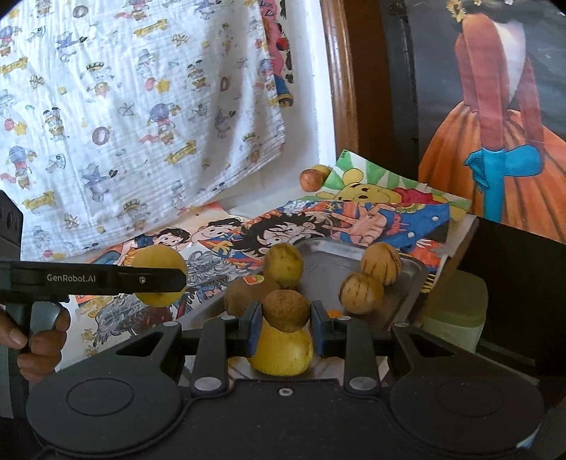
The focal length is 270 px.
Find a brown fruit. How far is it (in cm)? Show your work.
Position in the image: (286, 310)
Edge pixels: (285, 332), (286, 289)
Span in the image = √((286 - 285)² + (332 - 289)²) = 43 px
Physical span ≈ 2.2 cm
Distance = focal length × physical span / span in the image = 270 × 2.2 / 43 = 13.8 cm
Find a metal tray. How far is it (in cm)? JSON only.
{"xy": [406, 279], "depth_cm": 31.0}
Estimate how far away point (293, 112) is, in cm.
67.3
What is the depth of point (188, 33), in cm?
38.8
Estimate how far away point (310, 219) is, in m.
0.531
